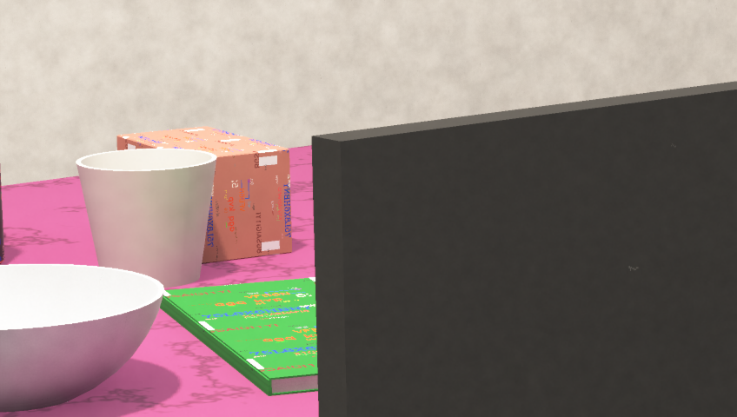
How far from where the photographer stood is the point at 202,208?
176.1cm

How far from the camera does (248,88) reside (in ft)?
15.737

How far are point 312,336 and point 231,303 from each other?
0.356 feet

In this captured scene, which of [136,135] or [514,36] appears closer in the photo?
[136,135]

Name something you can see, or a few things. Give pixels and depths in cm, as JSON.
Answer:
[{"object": "cup", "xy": [149, 210], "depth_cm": 173.8}]

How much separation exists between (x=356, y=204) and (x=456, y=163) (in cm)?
5.2

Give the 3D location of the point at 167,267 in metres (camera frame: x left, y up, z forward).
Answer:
(0.130, -0.038, 1.754)

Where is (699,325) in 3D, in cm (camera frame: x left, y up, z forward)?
(-14.7, -5.2, 120.5)

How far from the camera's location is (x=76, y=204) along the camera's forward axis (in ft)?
6.807

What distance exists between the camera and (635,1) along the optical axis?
202.97 inches

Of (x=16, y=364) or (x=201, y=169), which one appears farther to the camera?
(x=201, y=169)

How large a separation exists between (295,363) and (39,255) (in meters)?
0.423

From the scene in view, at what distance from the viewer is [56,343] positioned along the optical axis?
1403 mm

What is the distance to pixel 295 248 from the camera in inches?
74.02

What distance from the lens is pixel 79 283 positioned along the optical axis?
1.549 m

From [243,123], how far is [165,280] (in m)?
3.053

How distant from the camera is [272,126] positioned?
4.830 m
